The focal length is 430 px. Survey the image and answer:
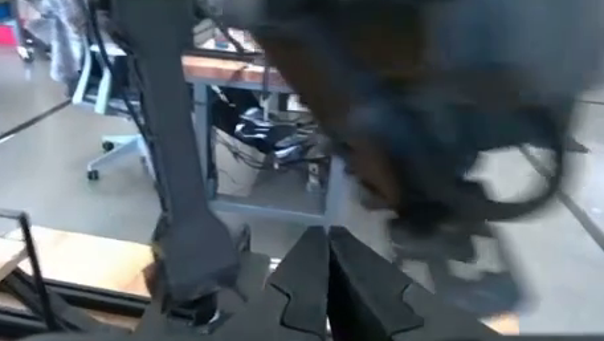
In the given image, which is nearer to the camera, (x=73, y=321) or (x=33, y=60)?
(x=73, y=321)

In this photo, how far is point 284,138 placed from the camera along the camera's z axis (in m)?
2.160

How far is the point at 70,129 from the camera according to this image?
3020 millimetres

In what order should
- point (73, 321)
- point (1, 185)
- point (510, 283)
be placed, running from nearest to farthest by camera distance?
point (510, 283)
point (73, 321)
point (1, 185)

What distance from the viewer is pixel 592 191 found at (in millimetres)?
2939

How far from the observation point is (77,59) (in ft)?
6.602

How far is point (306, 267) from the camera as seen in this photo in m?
0.079

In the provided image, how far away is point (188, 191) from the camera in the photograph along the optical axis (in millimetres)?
401

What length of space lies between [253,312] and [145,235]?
2090mm

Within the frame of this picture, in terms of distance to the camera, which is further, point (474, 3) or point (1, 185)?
point (1, 185)

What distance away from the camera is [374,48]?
5.33 inches

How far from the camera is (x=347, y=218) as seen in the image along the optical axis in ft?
7.550

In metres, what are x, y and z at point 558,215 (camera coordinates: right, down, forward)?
(1.532, 0.271, 2.594)

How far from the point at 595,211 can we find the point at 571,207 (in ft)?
0.476

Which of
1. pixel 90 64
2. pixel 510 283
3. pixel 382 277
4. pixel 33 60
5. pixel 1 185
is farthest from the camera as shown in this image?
pixel 33 60

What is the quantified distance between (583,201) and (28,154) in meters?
3.584

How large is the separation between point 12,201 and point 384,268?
260.4cm

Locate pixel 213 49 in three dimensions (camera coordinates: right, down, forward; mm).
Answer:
(-401, -545, 1924)

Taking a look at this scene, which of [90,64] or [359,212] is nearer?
[90,64]

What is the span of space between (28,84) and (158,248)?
4173mm

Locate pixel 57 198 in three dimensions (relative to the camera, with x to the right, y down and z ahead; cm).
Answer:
(-132.0, 15.0, 223.1)

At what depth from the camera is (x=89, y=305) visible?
51.6cm
